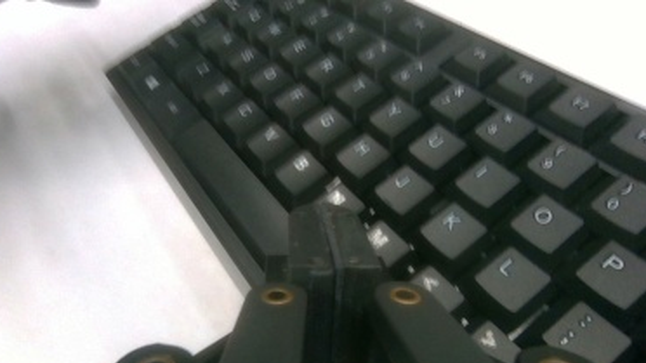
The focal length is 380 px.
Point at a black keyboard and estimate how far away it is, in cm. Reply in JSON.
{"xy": [339, 101], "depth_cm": 14.2}
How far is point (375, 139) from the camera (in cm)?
13.3
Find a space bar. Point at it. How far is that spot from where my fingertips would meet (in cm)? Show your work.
Where the fingertips would meet: at (315, 230), depth ≈ 11.2 cm
Space bar: at (254, 212), depth ≈ 12.6 cm
Ahead = object depth - fingertip depth = 12.6 - 11.2 = 1.4 cm
Right of the fingertips ≈ -1.9 cm
Down from the fingertips ≈ -0.5 cm
Distance = √(ahead² + right² + down²) = √(1.4² + (-1.9)² + (-0.5)²) = 2.4 cm
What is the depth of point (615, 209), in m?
0.10
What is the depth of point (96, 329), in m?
0.14
